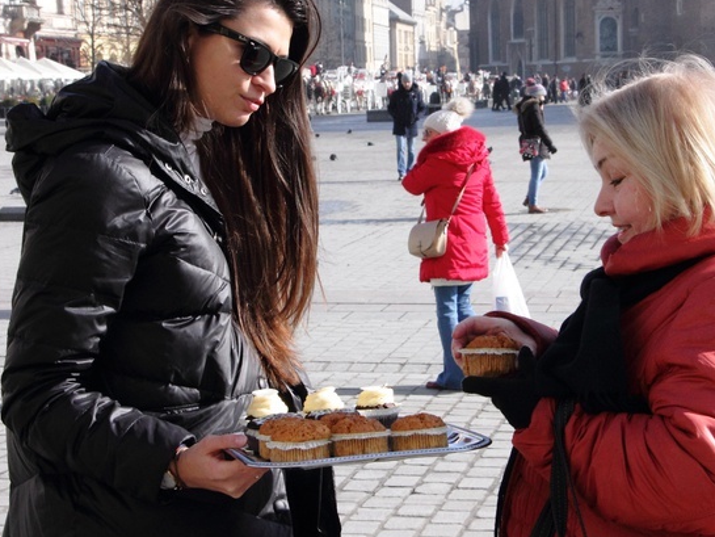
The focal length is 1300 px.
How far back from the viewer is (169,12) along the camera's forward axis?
2405mm

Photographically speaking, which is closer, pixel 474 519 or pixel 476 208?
pixel 474 519

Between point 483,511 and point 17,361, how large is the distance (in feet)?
11.1

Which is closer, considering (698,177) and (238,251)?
(698,177)

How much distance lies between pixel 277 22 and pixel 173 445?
862 mm

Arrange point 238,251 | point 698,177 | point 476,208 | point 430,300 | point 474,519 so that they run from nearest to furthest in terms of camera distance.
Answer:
point 698,177, point 238,251, point 474,519, point 476,208, point 430,300

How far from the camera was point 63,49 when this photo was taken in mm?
74149

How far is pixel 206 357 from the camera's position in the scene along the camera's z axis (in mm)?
2302

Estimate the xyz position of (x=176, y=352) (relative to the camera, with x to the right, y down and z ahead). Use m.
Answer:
(-0.31, 0.14, 2.25)

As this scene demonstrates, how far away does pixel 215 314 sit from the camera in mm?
2328

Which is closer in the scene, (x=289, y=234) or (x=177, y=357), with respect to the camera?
(x=177, y=357)

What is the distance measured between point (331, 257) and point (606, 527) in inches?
421

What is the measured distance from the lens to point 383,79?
257ft

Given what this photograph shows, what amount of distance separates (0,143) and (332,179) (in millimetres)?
15509

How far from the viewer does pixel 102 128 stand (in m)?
2.27

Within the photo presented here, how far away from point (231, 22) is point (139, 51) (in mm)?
195

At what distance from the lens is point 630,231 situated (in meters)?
2.20

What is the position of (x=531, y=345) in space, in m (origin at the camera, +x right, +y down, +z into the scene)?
(0.33, 0.15, 2.47)

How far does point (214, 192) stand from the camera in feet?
9.15

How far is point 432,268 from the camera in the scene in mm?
7556

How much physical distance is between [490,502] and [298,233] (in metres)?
2.82

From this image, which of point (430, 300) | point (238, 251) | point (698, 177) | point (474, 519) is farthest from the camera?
point (430, 300)

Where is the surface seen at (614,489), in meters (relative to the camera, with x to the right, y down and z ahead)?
(0.40, 0.35, 2.03)
